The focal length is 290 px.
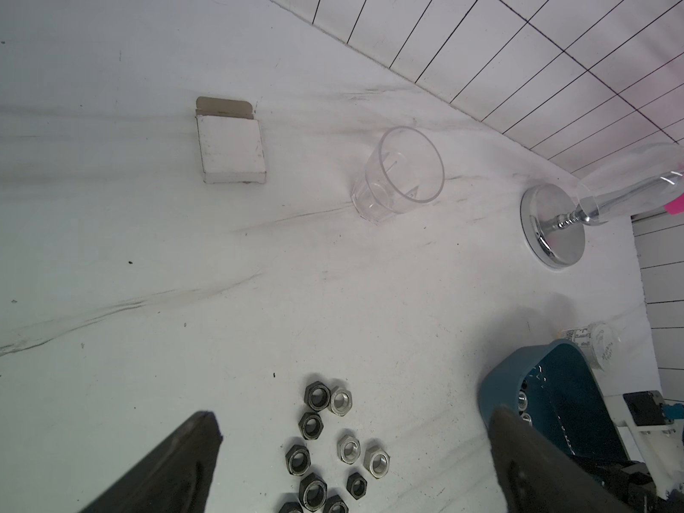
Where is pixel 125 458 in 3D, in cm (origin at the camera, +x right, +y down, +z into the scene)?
(-17.1, 14.9, 22.6)

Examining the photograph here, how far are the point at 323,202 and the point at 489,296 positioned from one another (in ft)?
0.926

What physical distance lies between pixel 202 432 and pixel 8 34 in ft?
1.260

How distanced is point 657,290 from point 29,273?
998mm

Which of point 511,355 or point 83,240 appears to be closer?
point 83,240

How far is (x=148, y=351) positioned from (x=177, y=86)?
25.4cm

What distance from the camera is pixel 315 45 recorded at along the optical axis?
1.307 ft

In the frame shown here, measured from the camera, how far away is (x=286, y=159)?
0.342 metres

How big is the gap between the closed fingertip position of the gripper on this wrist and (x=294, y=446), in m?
0.222

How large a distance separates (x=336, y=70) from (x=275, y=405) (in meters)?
0.404

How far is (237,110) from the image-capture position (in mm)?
320

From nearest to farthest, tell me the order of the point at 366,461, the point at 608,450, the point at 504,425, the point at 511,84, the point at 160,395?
the point at 504,425
the point at 160,395
the point at 366,461
the point at 608,450
the point at 511,84

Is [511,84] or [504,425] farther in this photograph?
[511,84]

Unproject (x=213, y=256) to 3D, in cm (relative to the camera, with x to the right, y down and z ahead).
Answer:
(-12.7, 0.0, 28.5)

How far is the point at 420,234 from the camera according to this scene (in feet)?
1.323

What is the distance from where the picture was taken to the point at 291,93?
1.200 feet

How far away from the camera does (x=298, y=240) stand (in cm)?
32.6

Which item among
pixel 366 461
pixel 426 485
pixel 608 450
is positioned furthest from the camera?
pixel 608 450

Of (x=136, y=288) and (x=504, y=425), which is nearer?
(x=504, y=425)

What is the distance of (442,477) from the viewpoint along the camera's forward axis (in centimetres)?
33.7

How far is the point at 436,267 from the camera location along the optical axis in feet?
1.319

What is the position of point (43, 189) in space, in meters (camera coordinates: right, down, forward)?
(-0.251, -0.053, 0.242)

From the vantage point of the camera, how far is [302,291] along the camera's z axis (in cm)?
31.5

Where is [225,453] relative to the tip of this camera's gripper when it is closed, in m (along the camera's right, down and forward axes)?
(-0.103, 0.113, 0.159)

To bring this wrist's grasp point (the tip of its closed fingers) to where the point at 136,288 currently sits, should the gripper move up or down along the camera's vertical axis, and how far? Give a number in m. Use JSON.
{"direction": "up", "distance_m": 0.024}

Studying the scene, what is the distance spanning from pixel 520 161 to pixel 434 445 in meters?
0.483

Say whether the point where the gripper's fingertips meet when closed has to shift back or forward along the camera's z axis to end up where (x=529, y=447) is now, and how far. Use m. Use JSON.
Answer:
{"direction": "back", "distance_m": 0.022}
